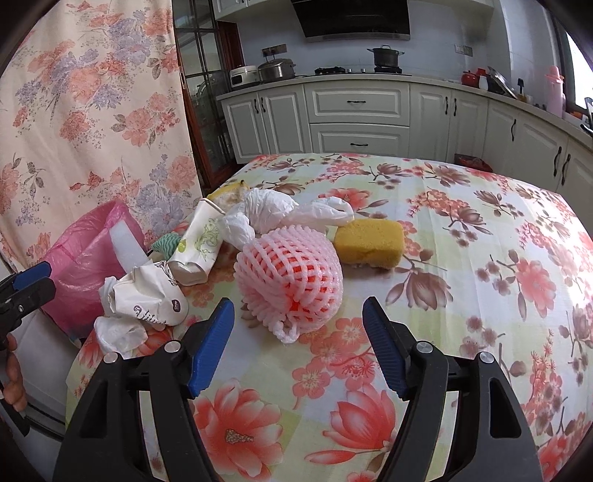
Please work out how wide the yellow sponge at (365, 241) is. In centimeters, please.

Around 6.6 cm

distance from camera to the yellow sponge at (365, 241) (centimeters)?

Around 20.5 cm

